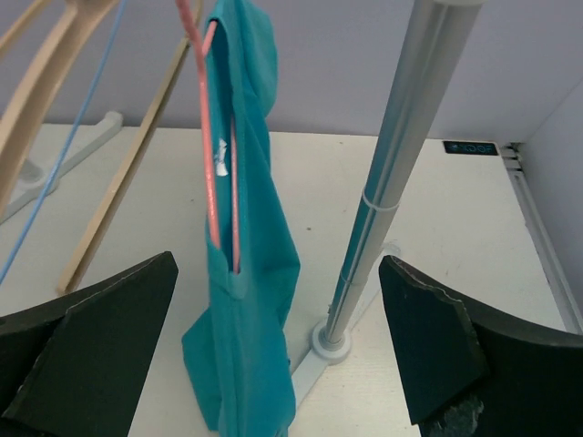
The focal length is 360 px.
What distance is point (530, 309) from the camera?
54.8 centimetres

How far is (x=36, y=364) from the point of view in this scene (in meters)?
0.07

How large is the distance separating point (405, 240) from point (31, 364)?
0.58 meters

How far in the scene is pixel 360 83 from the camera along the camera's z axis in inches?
24.29

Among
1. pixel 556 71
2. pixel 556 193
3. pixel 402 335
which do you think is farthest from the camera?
pixel 556 193

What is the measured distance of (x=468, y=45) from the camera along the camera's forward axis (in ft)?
1.81

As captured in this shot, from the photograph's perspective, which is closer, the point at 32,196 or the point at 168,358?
the point at 168,358

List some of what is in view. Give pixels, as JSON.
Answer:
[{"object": "pink hanger", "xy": [208, 155]}]

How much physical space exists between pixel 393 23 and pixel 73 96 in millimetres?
576

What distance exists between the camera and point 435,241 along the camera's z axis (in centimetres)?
60.2

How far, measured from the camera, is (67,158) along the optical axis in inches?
24.86

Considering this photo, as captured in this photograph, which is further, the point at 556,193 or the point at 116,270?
the point at 556,193

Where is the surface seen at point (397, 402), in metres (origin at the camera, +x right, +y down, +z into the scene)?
(0.142, 0.240, 0.475)

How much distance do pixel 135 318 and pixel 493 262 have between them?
0.61 meters

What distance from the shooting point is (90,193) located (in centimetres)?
61.8

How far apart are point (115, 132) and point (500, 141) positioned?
30.62 inches

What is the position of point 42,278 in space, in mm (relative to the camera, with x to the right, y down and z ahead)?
(-381, 83, 538)

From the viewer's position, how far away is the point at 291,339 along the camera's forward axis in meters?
0.51
